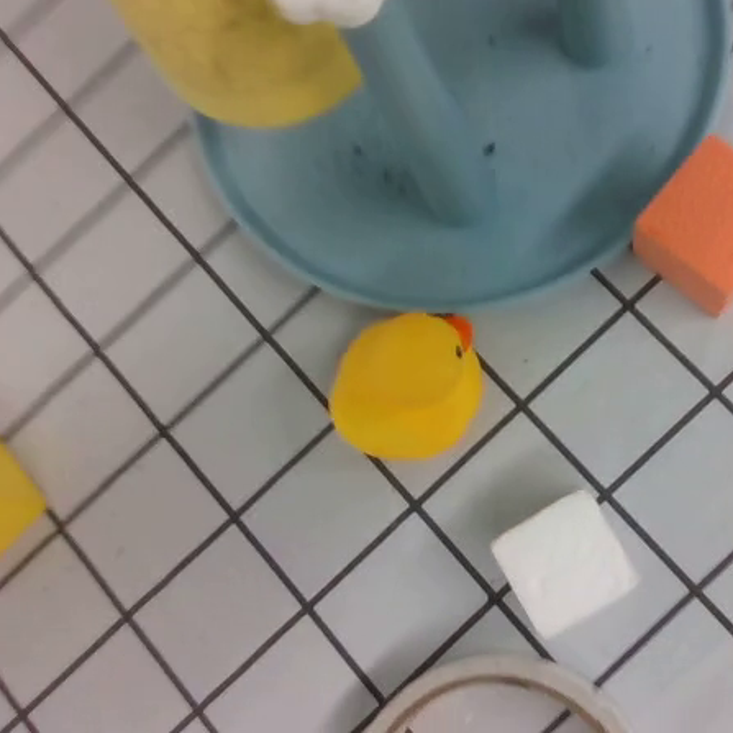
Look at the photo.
Who's closer to the camera, the blue stand or the yellow cup?
(A) the blue stand (B) the yellow cup
B
How far is the yellow duck from me, looking through this camera?
(A) 18.4 inches (B) 7.7 inches (C) 11.9 inches (D) 28.4 inches
C
What distance is there between the yellow duck at x=402, y=386 and the yellow cup at x=232, y=30?
(A) 7.0 inches (B) 2.7 inches (C) 11.2 inches (D) 4.4 inches
D
Let's figure out how wide the yellow duck is.
(A) 2.9 inches (B) 1.9 inches
B
